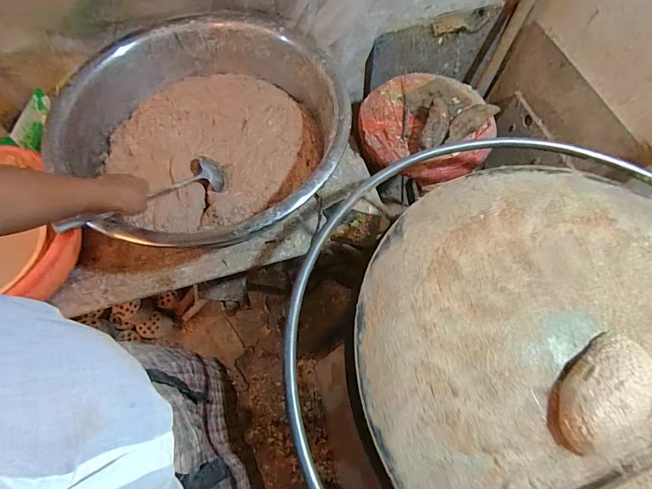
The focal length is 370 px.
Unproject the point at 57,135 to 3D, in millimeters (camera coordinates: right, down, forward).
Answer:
(-596, -241, 822)

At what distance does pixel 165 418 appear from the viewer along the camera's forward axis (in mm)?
312

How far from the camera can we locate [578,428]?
43.2 centimetres

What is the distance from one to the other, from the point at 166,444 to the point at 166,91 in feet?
2.860

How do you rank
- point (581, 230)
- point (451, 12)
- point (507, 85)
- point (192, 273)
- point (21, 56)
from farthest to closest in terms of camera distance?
point (507, 85) > point (451, 12) > point (21, 56) > point (192, 273) > point (581, 230)

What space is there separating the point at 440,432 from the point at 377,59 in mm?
975

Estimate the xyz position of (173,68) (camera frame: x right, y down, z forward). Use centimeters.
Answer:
(-38.4, -44.3, 93.7)

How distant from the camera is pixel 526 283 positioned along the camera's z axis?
0.551 m

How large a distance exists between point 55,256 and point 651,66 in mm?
1283

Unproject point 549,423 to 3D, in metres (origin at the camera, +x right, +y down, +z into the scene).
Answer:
(0.284, 0.228, 0.460)

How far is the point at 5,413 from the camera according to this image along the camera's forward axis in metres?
0.214

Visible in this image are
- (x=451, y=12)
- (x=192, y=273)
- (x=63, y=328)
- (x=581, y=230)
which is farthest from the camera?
(x=451, y=12)

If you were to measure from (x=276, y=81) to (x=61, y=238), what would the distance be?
61.0 centimetres

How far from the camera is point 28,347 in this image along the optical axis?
245 millimetres

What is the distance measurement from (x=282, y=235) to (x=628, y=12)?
3.067 feet

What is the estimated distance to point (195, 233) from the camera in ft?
2.101

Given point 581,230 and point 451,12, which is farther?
point 451,12

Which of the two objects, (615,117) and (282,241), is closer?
(282,241)

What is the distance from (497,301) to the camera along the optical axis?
1.773 ft

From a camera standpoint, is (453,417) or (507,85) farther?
(507,85)

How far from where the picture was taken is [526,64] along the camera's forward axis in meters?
1.096

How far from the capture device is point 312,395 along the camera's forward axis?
127.9 cm

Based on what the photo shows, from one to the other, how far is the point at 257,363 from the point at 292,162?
824 mm
